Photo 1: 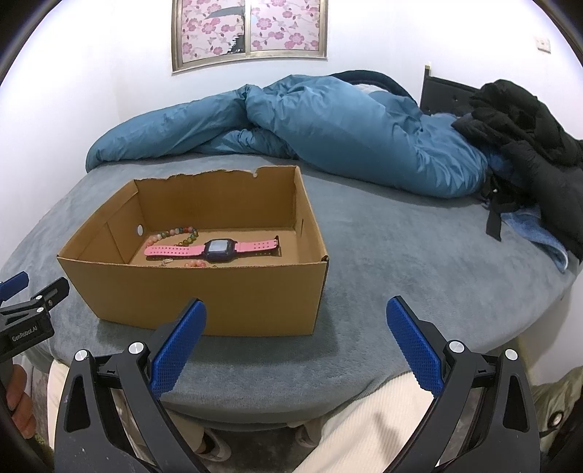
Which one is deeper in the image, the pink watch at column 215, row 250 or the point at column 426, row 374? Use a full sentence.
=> Between the point at column 426, row 374 and the pink watch at column 215, row 250, the more distant from the lens is the pink watch at column 215, row 250.
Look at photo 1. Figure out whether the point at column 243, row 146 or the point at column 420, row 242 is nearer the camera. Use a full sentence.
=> Checking the point at column 420, row 242 against the point at column 243, row 146, the one with less depth is the point at column 420, row 242.
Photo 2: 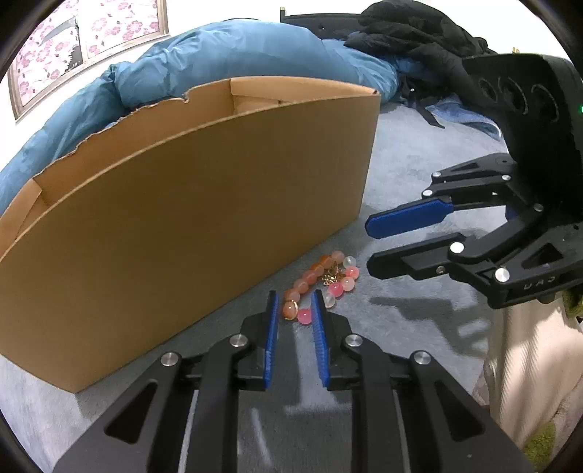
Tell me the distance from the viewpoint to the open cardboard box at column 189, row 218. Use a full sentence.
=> The depth at the open cardboard box at column 189, row 218 is 83 mm.
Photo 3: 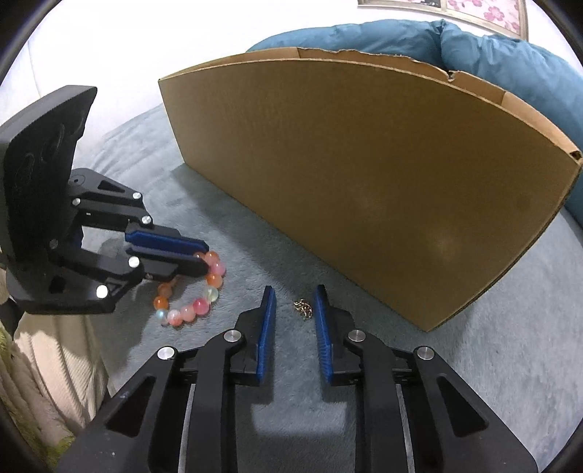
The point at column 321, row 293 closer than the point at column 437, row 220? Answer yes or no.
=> No.
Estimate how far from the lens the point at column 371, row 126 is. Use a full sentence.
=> The point at column 371, row 126 sits 56 mm from the camera.
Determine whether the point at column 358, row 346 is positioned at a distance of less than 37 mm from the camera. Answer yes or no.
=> No.
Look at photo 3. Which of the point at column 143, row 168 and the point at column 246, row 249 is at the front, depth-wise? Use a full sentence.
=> In the comparison between the point at column 143, row 168 and the point at column 246, row 249, the closer to the camera is the point at column 246, row 249.
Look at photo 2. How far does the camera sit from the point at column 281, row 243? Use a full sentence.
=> The camera sees the point at column 281, row 243 at a depth of 139 mm.
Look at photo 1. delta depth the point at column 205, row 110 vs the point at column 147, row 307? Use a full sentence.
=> Subtracting the depth of the point at column 147, row 307 from that of the point at column 205, row 110 gives 446 mm.
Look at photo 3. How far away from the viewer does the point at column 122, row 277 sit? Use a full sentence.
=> The point at column 122, row 277 is at a depth of 93 mm.
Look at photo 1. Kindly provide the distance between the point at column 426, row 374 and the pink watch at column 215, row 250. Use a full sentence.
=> The actual distance between the point at column 426, row 374 and the pink watch at column 215, row 250 is close to 301 mm.
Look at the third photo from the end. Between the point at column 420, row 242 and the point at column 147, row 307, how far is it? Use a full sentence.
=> From the point at column 147, row 307 to the point at column 420, row 242 it is 425 mm.
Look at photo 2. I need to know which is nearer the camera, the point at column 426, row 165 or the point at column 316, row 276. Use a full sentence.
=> Weighing the point at column 426, row 165 against the point at column 316, row 276 for camera distance, the nearer is the point at column 316, row 276.
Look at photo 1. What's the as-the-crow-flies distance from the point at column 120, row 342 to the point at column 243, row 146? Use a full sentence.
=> The Euclidean distance from the point at column 120, row 342 to the point at column 243, row 146 measures 675 mm.
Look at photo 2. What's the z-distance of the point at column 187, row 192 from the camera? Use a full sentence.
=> In camera coordinates, the point at column 187, row 192 has a depth of 76 mm.
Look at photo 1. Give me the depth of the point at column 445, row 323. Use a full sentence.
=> The point at column 445, row 323 has a depth from the camera of 230 mm.
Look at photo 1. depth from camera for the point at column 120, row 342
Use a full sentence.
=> The photo places the point at column 120, row 342 at a depth of 192 mm.
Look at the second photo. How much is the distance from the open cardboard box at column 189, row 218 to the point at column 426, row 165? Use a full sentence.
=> The open cardboard box at column 189, row 218 and the point at column 426, row 165 are 329 mm apart.
